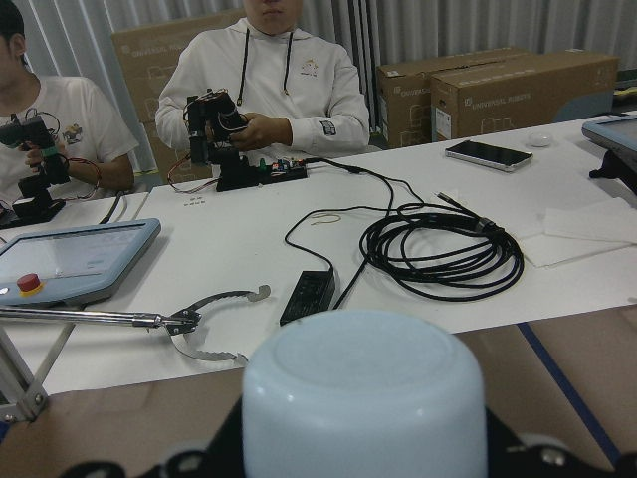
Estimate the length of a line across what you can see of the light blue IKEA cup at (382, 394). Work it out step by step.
True size ~ 5.5 cm
Endpoints: (243, 394), (483, 394)
Size in pixels = 483 - 243 = 240 px
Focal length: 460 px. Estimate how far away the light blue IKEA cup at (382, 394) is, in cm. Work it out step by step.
Depth = focal length * true size / size in pixels = 460 * 5.5 / 240 = 10.5 cm
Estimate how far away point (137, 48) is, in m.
2.487
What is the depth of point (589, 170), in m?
0.838
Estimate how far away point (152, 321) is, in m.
0.597
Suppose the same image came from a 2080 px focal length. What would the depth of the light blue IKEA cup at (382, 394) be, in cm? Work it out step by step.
Depth = focal length * true size / size in pixels = 2080 * 5.5 / 240 = 47.7 cm
